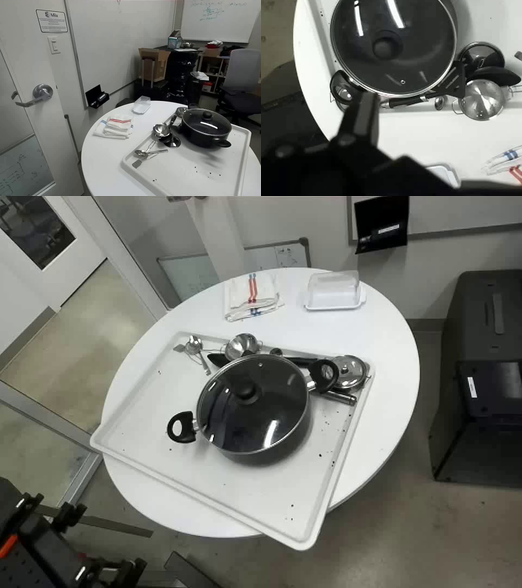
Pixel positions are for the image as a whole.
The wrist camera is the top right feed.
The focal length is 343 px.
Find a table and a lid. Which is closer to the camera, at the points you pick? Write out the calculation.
Table: pixel (429, 140), depth: about 88.9 cm
Lid: pixel (414, 23), depth: about 65.4 cm
Comparison: 65.4 < 88.9
Answer: lid
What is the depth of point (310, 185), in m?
0.108
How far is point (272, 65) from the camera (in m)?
1.788
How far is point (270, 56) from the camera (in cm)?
176.5
